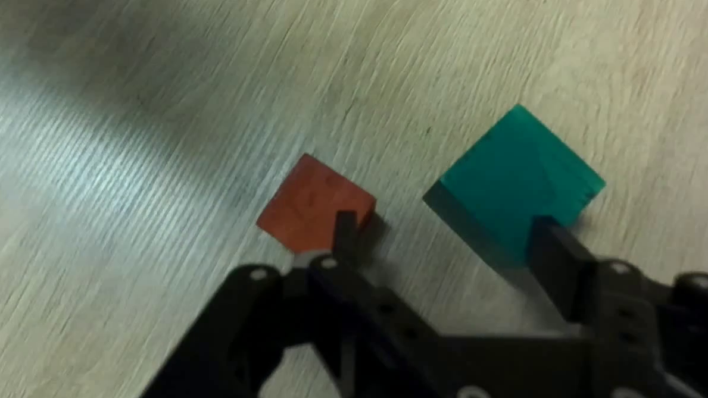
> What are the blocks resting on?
A pale wood-grain surface.
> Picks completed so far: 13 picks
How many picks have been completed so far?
13 picks
> Quick check: how far is the orange block seen at <305, 200> from the green block seen at <515, 182>?
around 0.088 meters
> i need the depth for point <104, 154>
around 0.234 meters
> Depth of the orange block seen at <305, 200> from the viewer?
around 0.189 meters
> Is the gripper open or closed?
The gripper is open.
> Would point <510, 313> be farther from the viewpoint than the green block seen at <515, 182>?
yes
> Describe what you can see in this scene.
Two blocks, a red one and a larger green one, sit on a pale surface with a wood-like grain. Black gripper parts reach in from the bottom of the view. A soft patch of light shines on the left side of the surface.
